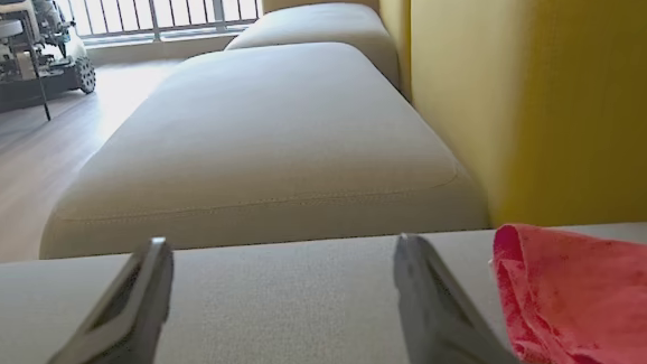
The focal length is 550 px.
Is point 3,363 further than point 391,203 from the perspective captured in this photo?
No

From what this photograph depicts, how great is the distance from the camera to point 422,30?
52.94 inches

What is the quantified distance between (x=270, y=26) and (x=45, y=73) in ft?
4.801

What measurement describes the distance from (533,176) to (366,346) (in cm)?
38.7

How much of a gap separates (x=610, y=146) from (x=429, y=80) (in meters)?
0.692

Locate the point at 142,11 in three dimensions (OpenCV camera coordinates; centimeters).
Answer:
(-134.8, -126.9, 406.4)

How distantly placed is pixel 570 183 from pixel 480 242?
0.721 feet

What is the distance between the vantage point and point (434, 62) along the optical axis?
1156mm

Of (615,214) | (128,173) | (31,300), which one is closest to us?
(31,300)

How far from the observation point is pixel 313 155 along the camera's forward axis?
0.735 meters

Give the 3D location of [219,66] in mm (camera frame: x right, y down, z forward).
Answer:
(-257, -285, 1361)

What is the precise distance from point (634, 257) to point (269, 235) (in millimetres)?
402

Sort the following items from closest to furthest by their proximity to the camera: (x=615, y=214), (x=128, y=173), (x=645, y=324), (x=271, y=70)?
(x=645, y=324)
(x=615, y=214)
(x=128, y=173)
(x=271, y=70)

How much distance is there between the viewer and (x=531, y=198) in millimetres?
641

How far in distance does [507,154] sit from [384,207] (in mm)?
153

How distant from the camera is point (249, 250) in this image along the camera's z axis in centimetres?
46.5

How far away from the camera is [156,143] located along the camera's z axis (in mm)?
815

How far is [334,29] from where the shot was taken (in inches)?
74.80

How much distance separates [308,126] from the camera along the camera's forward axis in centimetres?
85.3

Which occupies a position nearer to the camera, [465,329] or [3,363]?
[465,329]

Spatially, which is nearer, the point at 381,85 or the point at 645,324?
the point at 645,324

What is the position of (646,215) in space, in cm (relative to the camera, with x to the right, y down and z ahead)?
(33.9, 3.6, 60.6)

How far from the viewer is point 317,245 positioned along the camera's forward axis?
1.548ft
